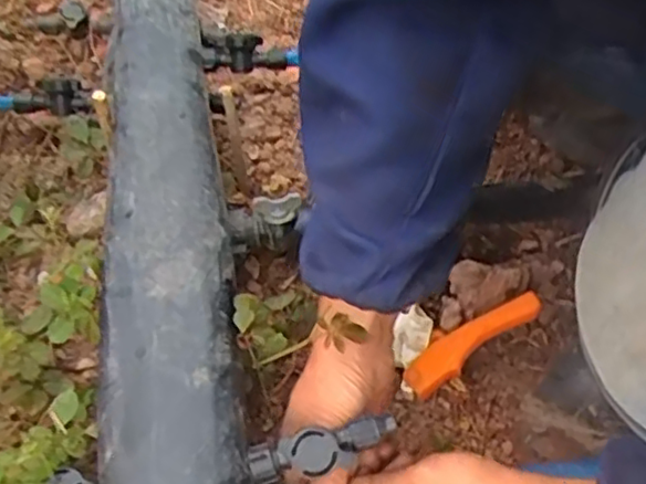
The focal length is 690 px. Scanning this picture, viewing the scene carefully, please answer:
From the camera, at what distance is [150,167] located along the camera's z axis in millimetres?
566

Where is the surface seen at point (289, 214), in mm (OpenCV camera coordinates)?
(-29, -24, 606)

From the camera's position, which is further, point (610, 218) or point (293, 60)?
point (293, 60)

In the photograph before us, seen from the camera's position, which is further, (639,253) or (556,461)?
(556,461)

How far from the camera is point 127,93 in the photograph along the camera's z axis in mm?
625

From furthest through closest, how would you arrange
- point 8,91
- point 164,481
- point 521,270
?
point 8,91
point 521,270
point 164,481

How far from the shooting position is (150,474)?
16.27 inches

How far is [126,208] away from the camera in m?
0.541

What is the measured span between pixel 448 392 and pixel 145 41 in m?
0.433

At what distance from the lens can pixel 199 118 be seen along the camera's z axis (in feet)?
2.030

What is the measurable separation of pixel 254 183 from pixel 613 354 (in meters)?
0.520

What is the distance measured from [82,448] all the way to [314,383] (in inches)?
6.30

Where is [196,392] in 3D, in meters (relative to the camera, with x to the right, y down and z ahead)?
(-0.081, 0.097, 0.446)

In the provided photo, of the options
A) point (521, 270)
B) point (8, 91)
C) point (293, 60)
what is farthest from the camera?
point (8, 91)

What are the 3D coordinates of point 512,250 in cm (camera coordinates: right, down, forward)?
(17.8, 0.8, 64.5)

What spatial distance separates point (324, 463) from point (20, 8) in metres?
0.845

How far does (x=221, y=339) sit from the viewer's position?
0.479m

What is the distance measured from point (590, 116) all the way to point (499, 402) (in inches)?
10.20

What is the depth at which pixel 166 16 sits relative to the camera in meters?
0.702

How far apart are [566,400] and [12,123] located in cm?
62.3

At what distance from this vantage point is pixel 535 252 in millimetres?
637

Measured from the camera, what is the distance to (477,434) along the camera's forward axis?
0.539 meters

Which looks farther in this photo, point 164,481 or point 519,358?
point 519,358
